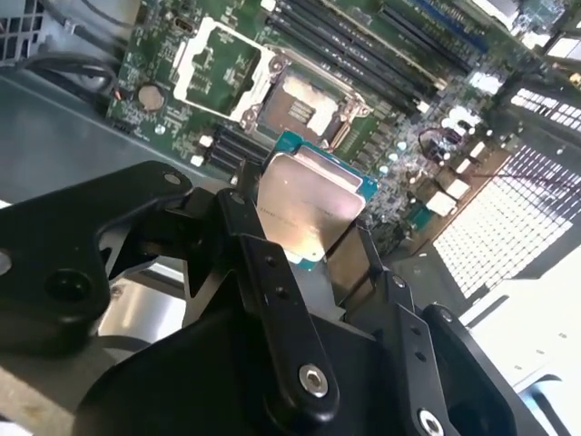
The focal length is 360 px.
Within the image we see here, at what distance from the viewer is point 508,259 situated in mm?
254

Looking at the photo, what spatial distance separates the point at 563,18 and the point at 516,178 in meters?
0.126

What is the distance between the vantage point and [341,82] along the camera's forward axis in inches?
11.59

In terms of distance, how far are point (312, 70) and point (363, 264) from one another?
20.9 cm

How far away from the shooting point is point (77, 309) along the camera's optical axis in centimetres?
5.8

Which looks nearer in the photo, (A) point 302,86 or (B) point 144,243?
(B) point 144,243

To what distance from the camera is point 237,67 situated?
0.289m

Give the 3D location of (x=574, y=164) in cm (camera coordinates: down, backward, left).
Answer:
(-3.5, -23.9, -19.1)

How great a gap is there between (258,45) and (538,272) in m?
0.241

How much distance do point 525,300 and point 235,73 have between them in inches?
10.61

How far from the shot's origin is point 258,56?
279mm

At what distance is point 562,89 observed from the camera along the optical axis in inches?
9.84

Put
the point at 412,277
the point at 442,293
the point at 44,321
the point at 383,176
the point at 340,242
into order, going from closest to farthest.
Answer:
1. the point at 44,321
2. the point at 340,242
3. the point at 442,293
4. the point at 412,277
5. the point at 383,176

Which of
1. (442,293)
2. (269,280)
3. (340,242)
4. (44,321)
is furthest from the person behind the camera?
(442,293)

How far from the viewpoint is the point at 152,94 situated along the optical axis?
0.964 ft

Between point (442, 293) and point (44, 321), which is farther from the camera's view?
point (442, 293)

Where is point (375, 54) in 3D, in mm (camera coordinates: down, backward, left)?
(-129, -281, -67)

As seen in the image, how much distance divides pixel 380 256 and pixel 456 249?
0.093 m

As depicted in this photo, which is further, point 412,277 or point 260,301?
point 412,277

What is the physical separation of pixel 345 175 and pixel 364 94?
191 mm

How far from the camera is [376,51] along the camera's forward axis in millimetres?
280

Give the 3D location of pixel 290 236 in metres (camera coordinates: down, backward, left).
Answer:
(0.008, -0.149, 0.000)

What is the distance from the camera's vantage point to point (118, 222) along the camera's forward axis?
81 mm
